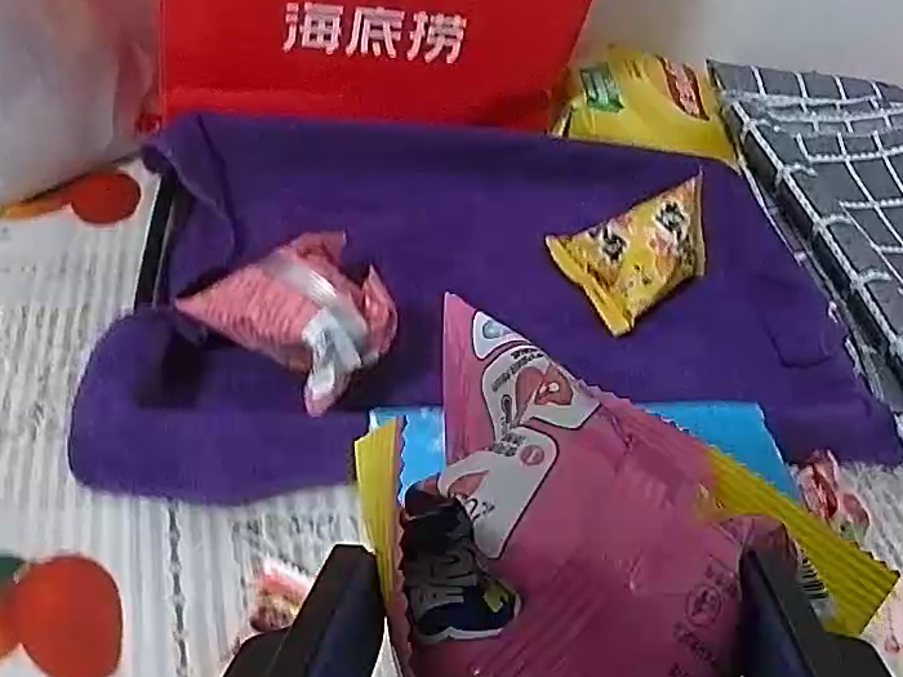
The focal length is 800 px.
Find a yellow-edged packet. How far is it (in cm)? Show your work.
Location: (631, 261)
Opposite edges: (623, 213), (659, 301)
Span in the image = sqrt((659 - 623)^2 + (301 - 213)^2) = 95 px
Actual span: about 4.9 cm
Depth = focal length * actual span / span in the image = 800 * 4.9 / 95 = 41.3 cm
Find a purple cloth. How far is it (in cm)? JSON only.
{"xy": [774, 353], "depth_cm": 41.0}
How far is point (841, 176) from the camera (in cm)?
52.5
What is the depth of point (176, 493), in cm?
27.1
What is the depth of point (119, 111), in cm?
37.6
